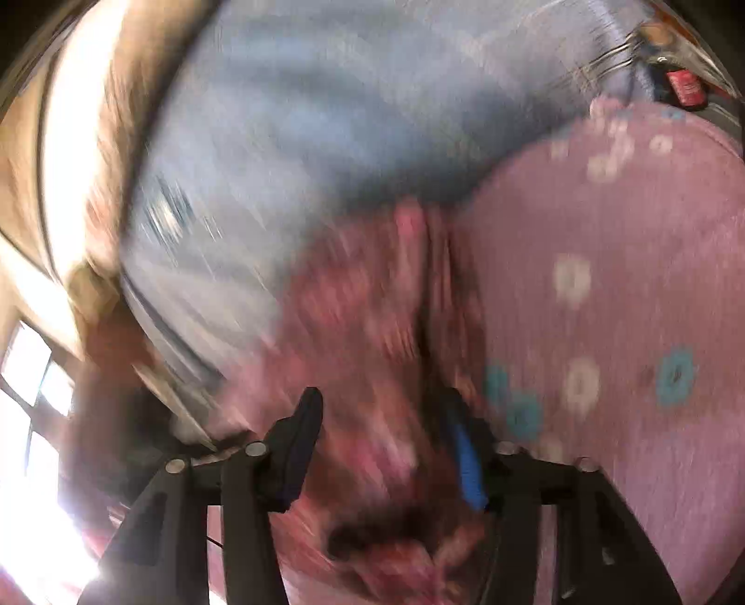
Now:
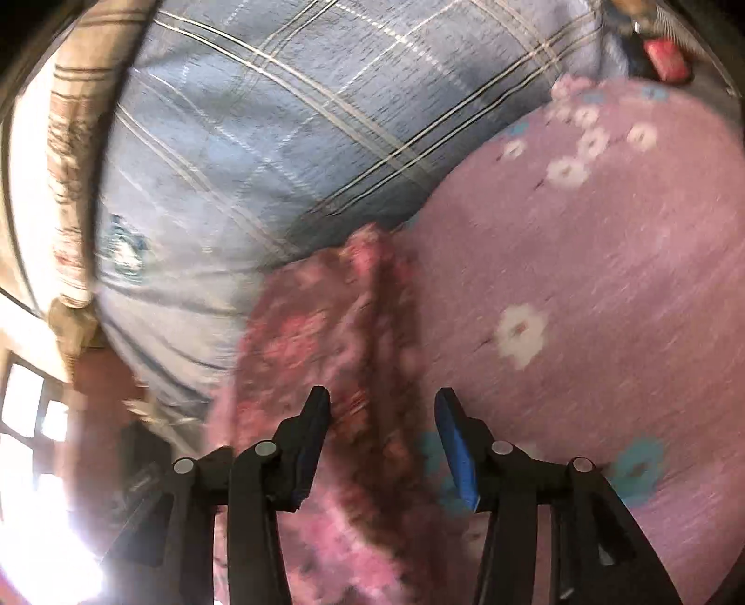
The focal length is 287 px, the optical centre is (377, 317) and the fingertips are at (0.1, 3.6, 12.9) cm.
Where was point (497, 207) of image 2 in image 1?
[547, 191]
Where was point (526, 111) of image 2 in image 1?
[564, 117]
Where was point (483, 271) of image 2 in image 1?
[537, 237]
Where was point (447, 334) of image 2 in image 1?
[507, 284]
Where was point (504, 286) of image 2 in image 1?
[554, 248]
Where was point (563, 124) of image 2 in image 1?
[599, 133]
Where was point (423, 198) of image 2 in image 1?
[477, 178]
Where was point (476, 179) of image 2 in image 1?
[530, 170]
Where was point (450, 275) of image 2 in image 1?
[509, 241]
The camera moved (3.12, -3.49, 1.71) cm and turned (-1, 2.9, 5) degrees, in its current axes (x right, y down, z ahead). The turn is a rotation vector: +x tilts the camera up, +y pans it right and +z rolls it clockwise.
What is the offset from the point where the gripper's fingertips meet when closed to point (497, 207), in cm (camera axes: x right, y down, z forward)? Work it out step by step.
In image 1: (547, 191)
Lens distortion: too large to triangulate
Depth ~ 14.1 cm
Right of the camera ~ 6.6 cm
Down from the camera ~ -6.1 cm
From the fingertips = (right, down, depth) - fingertips = (6.6, -6.1, 14.1) - (0.1, 3.6, 12.9) = (6.5, -9.7, 1.2) cm
Between the fingers? no
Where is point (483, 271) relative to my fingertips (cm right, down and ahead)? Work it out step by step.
In image 1: (537, 237)
Lens distortion: too large to triangulate
Depth ~ 13.5 cm
Right of the camera ~ 5.3 cm
Down from the camera ~ -2.3 cm
From the fingertips = (right, down, depth) - fingertips = (5.3, -2.3, 13.5) - (0.1, 3.6, 12.9) = (5.2, -5.9, 0.6) cm
Between the fingers? no
